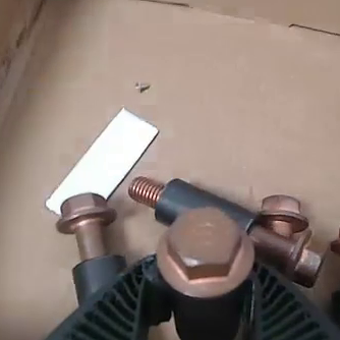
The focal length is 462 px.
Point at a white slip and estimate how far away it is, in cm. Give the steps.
Position in the image: (105, 165)
Edge pixels: (84, 154), (121, 183)
Size in pixels = sqrt((121 - 84)^2 + (183 - 154)^2) = 47 px
True size ≈ 1.9 cm
Distance from the camera = focal length * true size / size in pixels = 462 * 1.9 / 47 = 18.7 cm
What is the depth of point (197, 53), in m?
0.209
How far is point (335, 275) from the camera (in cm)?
18.1
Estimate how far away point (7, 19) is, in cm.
17.7
